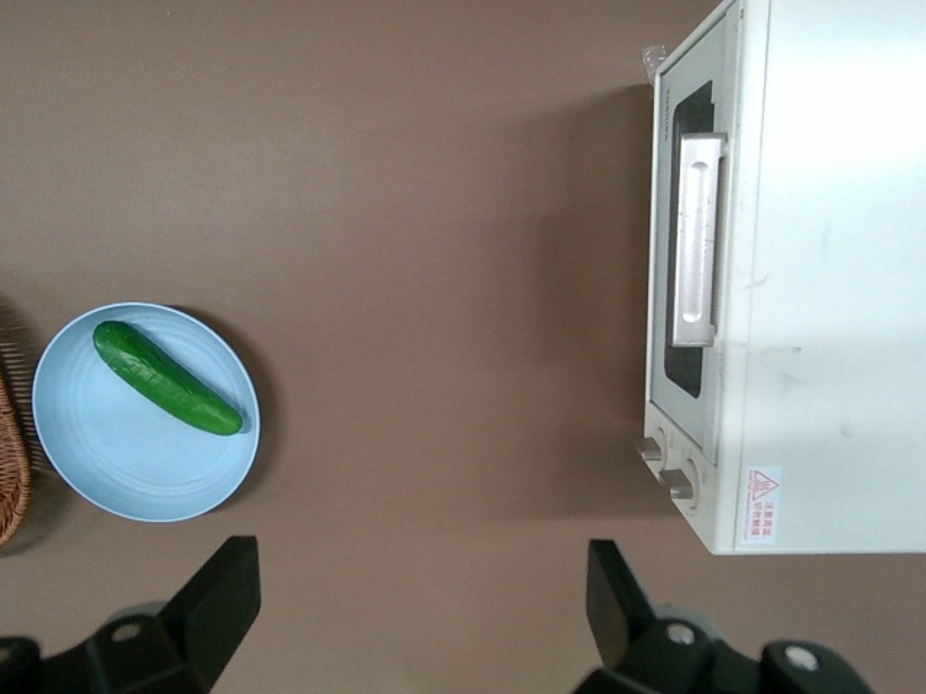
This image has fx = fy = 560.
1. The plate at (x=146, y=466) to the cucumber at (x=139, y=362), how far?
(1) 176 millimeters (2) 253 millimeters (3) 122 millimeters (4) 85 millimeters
3
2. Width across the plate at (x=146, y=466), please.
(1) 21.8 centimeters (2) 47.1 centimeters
1
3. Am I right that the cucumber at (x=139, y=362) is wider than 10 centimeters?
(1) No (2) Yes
1
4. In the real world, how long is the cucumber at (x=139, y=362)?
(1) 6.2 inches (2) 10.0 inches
1
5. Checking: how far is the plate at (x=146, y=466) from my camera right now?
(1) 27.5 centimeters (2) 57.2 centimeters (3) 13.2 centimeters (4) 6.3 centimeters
2
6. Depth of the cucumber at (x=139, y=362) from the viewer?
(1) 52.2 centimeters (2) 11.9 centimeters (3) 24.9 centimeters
1
